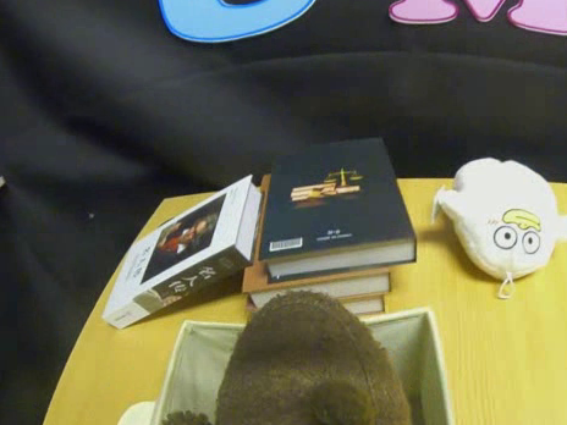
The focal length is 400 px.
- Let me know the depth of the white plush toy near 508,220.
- ~43.2 centimetres.
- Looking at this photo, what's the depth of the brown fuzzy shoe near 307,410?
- ~11.3 centimetres.
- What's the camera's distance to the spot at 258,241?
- ~53.0 centimetres.
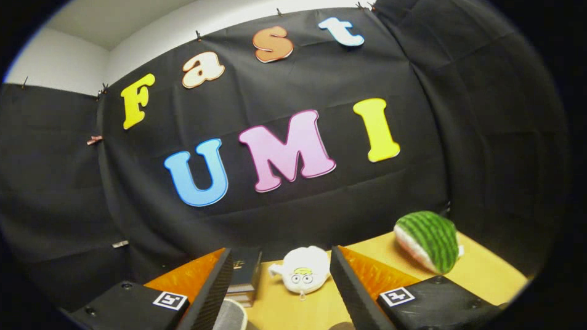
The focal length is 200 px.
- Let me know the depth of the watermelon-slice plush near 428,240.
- ~38.5 centimetres.
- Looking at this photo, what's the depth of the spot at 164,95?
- ~87.0 centimetres.
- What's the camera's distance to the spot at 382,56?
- ~86.8 centimetres.
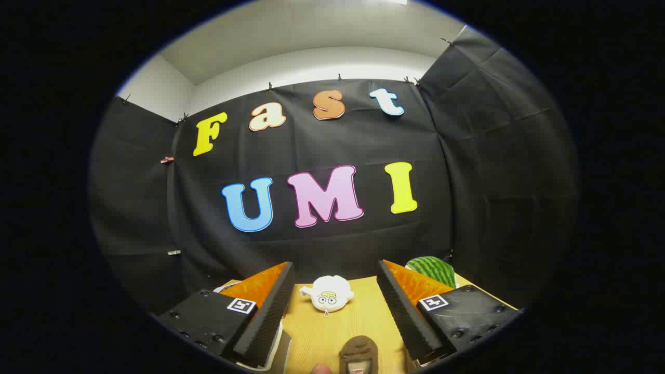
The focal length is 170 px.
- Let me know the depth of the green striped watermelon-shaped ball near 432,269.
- ~43.6 centimetres.
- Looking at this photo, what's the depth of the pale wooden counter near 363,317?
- ~40.4 centimetres.
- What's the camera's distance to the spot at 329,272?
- ~84.1 centimetres.
